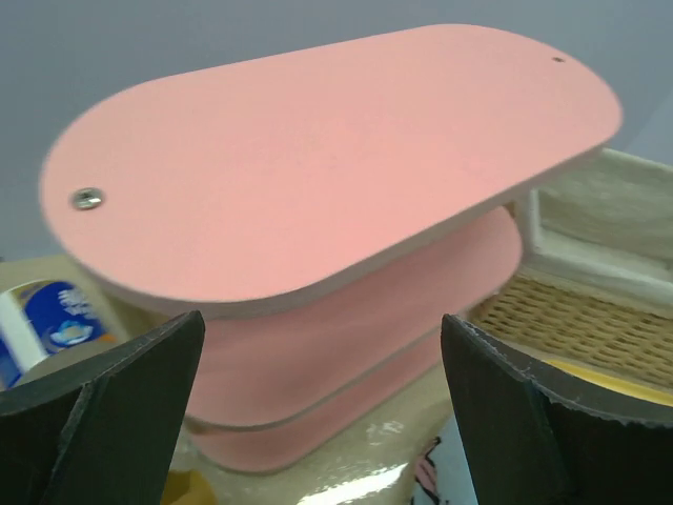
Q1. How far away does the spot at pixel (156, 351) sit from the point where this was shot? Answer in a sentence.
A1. The spot at pixel (156, 351) has a depth from the camera of 0.111 metres.

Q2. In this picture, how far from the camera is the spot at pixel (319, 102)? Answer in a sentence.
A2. The distance from the camera to the spot at pixel (319, 102) is 0.256 metres.

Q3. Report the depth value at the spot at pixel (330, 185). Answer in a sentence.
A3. From the viewpoint of this photo, the spot at pixel (330, 185) is 0.210 metres away.

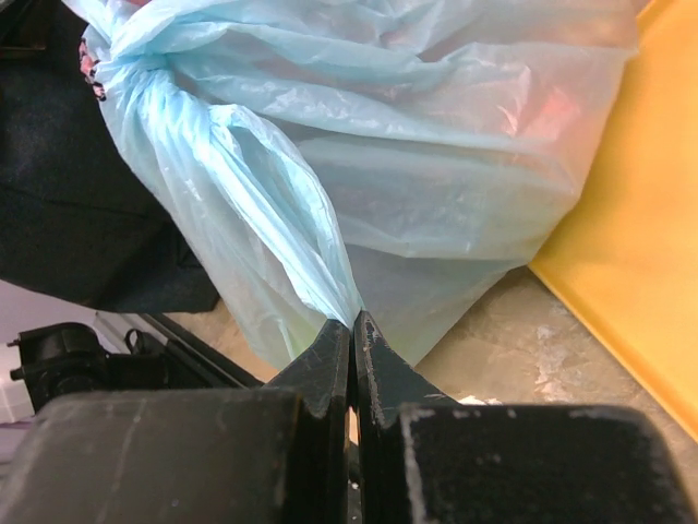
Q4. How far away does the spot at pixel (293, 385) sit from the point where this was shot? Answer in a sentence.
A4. The spot at pixel (293, 385) has a depth from the camera of 0.083 metres.

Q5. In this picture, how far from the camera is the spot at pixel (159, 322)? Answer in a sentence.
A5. The distance from the camera to the spot at pixel (159, 322) is 0.571 metres.

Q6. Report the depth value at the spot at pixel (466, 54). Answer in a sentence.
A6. From the viewpoint of this photo, the spot at pixel (466, 54) is 0.190 metres away.

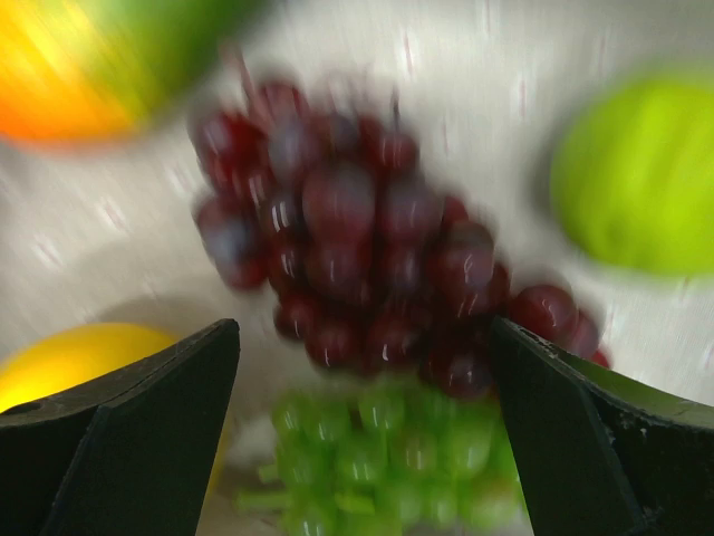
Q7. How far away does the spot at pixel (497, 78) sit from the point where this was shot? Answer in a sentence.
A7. The spot at pixel (497, 78) has a depth from the camera of 0.157 metres.

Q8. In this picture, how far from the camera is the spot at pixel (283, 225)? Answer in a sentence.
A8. The distance from the camera to the spot at pixel (283, 225) is 0.130 metres.

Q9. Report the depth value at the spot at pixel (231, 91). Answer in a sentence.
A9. From the viewpoint of this photo, the spot at pixel (231, 91) is 0.166 metres away.

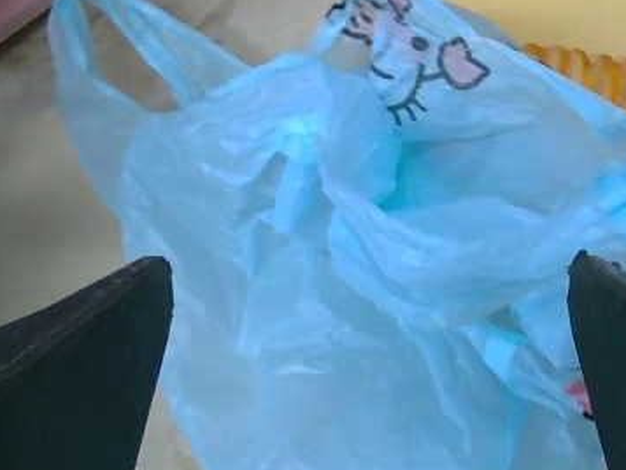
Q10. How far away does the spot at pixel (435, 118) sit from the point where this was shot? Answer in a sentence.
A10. The spot at pixel (435, 118) has a depth from the camera of 0.257 metres.

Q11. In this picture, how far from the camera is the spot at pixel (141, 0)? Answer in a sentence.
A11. The distance from the camera to the spot at pixel (141, 0) is 0.388 metres.

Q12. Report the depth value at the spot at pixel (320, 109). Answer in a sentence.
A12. From the viewpoint of this photo, the spot at pixel (320, 109) is 0.262 metres away.

